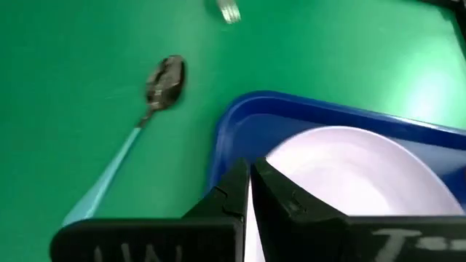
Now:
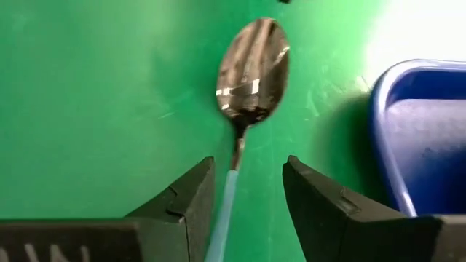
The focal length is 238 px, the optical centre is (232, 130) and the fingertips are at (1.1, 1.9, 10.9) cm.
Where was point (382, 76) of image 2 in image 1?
[239, 97]
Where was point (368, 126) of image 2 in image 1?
[217, 127]
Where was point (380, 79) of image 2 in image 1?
[237, 99]
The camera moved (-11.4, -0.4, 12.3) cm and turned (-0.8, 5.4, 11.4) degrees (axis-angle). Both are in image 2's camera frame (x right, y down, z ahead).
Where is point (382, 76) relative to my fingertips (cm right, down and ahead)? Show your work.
In image 1: (239, 97)
Lens distortion: small
Corrected for the turn = (239, 97) rotated by (0.8, -5.4, -11.4) degrees = (210, 95)
Shift in x = 210 - 382 = -172 px
Pixels from centre = 210 - 232 = -22 px
Depth = (focal length * move right - pixels from centre * move ahead) / shift = (238 * (-11.4) - (-22) * 12.3) / (-172) = (-2713.2 - (-270.6)) / (-172) = -2442.6 / (-172) = 14.2 cm
Right of the camera ~ 9.1 cm
Down from the camera ~ -3.3 cm
From the fingertips = (right, down, depth) - fingertips = (9.1, -3.3, 14.2) - (1.1, 1.9, 10.9) = (8.0, -5.2, 3.3) cm
Between the fingers? no
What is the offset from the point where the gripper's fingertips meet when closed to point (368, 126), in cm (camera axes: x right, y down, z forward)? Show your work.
In image 1: (217, 127)
Lens distortion: small
Corrected for the turn = (217, 127) rotated by (0.8, -5.4, -11.4) degrees = (194, 129)
Shift in x = 194 - 368 = -174 px
Pixels from centre = 194 - 232 = -38 px
Depth = (focal length * move right - pixels from centre * move ahead) / shift = (238 * (-11.4) - (-38) * 12.3) / (-174) = (-2713.2 - (-467.4)) / (-174) = -2245.8 / (-174) = 12.9 cm
Right of the camera = (x - centre x) * depth / focal length = (368 - 232) * 12.9 / 238 = 7.4 cm
Down from the camera = (y - centre y) * depth / focal length = (126 - 130) * 12.9 / 238 = -0.2 cm
From the fingertips = (right, down, depth) - fingertips = (7.4, -0.2, 12.9) - (1.1, 1.9, 10.9) = (6.3, -2.1, 2.0) cm
Between the fingers? no
